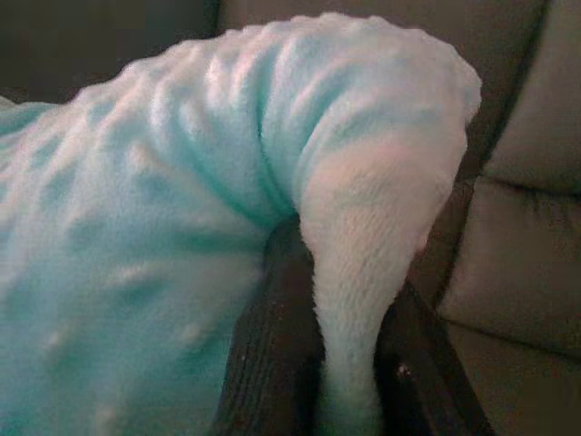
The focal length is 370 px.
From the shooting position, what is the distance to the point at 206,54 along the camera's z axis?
4.76 inches

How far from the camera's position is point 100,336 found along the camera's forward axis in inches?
3.09

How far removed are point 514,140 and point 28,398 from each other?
26.35 inches

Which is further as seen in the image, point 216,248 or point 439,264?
point 439,264

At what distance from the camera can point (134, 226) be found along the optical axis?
0.086 meters

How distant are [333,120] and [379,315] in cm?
4.4

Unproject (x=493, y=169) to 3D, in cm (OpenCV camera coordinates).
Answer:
(34.0, -7.3, 62.4)

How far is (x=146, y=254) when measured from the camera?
0.278ft

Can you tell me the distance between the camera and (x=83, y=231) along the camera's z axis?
3.31 inches

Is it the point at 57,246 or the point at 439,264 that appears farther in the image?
the point at 439,264

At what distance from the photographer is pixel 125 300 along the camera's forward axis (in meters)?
0.081

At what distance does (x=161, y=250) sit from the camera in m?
0.086

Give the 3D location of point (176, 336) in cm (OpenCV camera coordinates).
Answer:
(-2.6, 2.7, 7.9)

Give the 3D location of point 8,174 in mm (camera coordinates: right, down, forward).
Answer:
(-81, -11, 103)

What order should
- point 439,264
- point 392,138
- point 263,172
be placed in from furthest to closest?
point 439,264, point 263,172, point 392,138

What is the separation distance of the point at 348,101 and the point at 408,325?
5.0 centimetres

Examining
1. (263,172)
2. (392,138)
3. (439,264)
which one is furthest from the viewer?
(439,264)

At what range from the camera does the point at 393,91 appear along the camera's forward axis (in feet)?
0.274

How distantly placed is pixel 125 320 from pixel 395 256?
59 mm

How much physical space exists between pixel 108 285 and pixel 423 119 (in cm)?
7.9

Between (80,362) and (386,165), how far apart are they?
75mm

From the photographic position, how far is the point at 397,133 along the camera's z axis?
7.6cm

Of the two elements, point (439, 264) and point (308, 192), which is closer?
point (308, 192)
